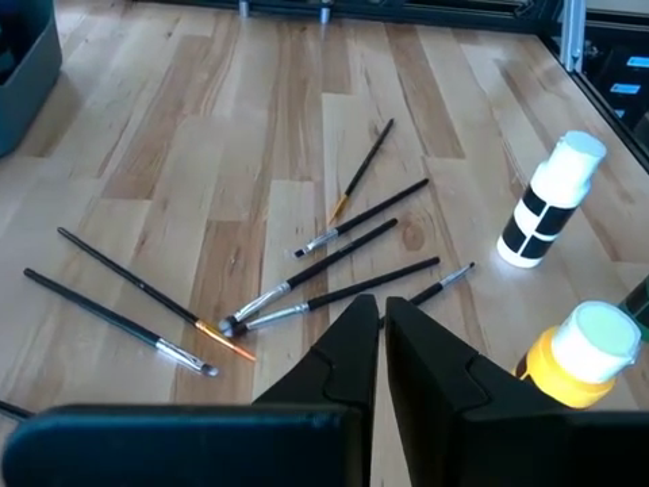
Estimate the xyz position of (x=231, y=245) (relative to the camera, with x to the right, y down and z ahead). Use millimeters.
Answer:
(-65, 1, 311)

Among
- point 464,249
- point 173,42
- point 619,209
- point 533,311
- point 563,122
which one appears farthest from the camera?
point 173,42

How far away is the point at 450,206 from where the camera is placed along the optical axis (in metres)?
0.35

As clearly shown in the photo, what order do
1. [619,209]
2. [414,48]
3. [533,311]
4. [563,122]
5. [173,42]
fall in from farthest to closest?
[414,48]
[173,42]
[563,122]
[619,209]
[533,311]

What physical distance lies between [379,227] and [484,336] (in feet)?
0.35

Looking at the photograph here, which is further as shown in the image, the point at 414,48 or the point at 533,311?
the point at 414,48

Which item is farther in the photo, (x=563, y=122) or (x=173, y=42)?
(x=173, y=42)

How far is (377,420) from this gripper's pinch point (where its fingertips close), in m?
0.15

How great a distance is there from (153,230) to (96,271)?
0.152 ft

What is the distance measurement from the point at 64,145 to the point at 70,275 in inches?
5.72

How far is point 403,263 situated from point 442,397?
0.825ft

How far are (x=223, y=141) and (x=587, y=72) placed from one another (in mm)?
574

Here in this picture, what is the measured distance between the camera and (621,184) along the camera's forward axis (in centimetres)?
39.4

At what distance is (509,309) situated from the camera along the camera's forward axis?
0.29m

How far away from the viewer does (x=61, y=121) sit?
15.45 inches

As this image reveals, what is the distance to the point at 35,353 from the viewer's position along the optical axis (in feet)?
0.81

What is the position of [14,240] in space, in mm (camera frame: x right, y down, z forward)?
(-208, -2, 299)

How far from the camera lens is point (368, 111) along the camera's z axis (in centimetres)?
44.4

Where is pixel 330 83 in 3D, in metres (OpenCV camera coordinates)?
(0.007, -0.174, 0.476)

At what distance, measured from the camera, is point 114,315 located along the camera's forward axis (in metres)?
0.26

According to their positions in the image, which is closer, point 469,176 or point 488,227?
point 488,227

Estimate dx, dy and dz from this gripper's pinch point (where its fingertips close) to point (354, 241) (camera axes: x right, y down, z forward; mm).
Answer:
(8, -21, 208)

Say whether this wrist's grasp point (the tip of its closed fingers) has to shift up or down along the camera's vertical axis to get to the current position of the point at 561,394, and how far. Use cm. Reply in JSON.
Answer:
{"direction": "down", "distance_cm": 4.4}

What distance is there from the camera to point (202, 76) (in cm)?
46.5

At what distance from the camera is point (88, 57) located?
18.57 inches

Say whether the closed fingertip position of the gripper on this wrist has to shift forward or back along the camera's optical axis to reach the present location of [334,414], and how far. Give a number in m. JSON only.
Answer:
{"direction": "back", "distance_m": 0.073}

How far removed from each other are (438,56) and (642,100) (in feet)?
1.27
